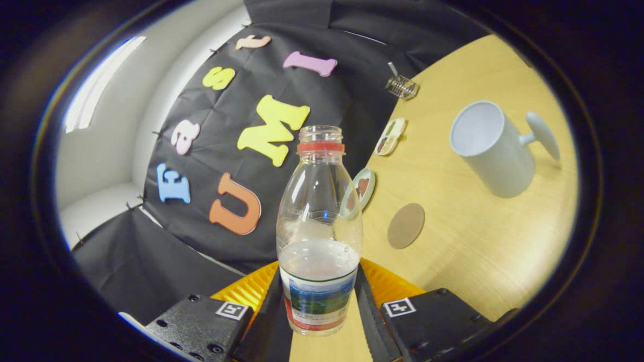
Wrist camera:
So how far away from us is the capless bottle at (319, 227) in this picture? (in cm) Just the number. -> 9.7
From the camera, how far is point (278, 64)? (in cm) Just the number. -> 78.2
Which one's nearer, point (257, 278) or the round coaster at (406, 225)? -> point (257, 278)
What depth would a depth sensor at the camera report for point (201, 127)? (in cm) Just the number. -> 83.9
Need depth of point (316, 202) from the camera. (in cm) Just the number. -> 9.9
